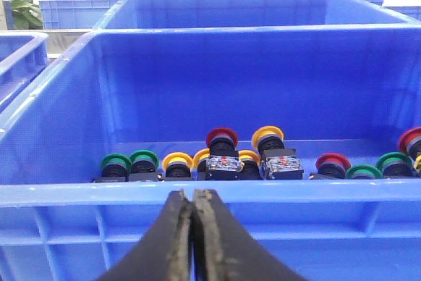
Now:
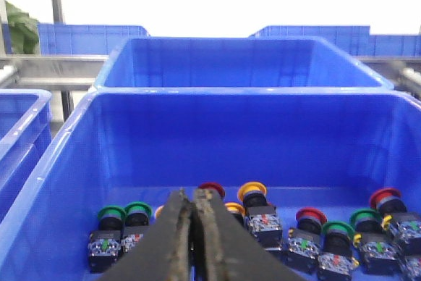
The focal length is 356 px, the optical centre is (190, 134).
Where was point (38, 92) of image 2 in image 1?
[34, 33]
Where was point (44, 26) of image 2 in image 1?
[47, 3]
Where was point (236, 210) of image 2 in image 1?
[250, 157]
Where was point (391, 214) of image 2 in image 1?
out of view
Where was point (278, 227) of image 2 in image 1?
[298, 168]
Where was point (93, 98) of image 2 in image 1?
[93, 37]
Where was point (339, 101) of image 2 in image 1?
[363, 37]
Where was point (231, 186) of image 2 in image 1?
[243, 140]
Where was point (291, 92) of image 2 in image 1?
[310, 28]
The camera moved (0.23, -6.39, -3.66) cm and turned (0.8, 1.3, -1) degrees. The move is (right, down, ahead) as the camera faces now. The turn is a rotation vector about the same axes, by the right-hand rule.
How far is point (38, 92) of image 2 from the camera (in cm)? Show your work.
Match in image 1: (34, 33)
Lens distortion: small
Corrected for the turn = (34, 33) rotated by (-0.8, -1.3, 1) degrees = (27, 35)
Disparity in y = 35 - 92 = -57 px
Pixels from centre = 35 - 134 = -99 px
Depth = (focal length · move down - pixels from centre · move ahead) / disparity = (356 · (-6.39) - (-99) · (-3.66)) / (-57) = (-2274.84 - 362.34) / (-57) = -2637.18 / (-57) = 46.3 cm
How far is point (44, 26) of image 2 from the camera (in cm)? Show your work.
Match in image 1: (47, 3)
Lens distortion: small
Corrected for the turn = (47, 3) rotated by (-0.8, -1.3, 1) degrees = (41, 5)
Disparity in y = 5 - 26 = -21 px
Pixels from centre = 5 - 134 = -129 px
Depth = (focal length · move down - pixels from centre · move ahead) / disparity = (356 · (-6.39) - (-129) · (-3.66)) / (-21) = (-2274.84 - 472.14) / (-21) = -2746.98 / (-21) = 130.8 cm
